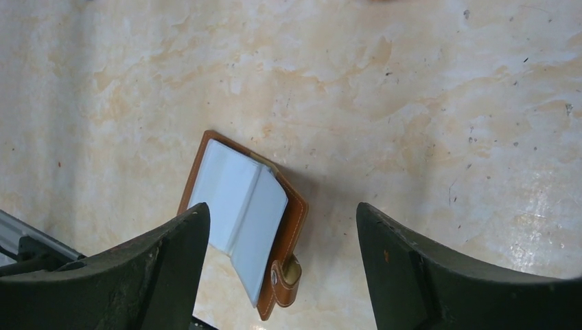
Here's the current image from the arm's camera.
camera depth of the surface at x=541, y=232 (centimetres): 18.1
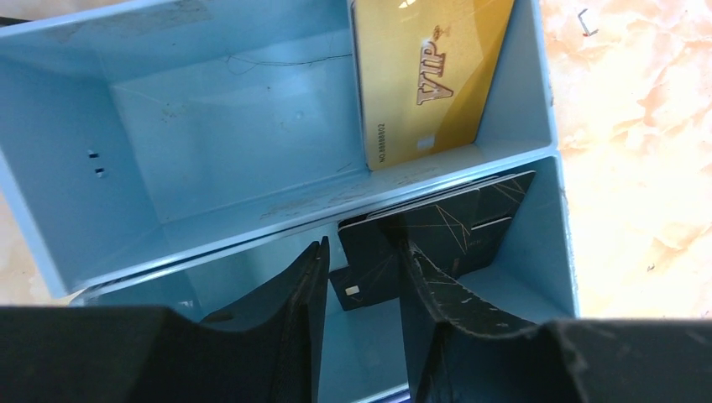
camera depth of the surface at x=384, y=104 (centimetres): 14.1
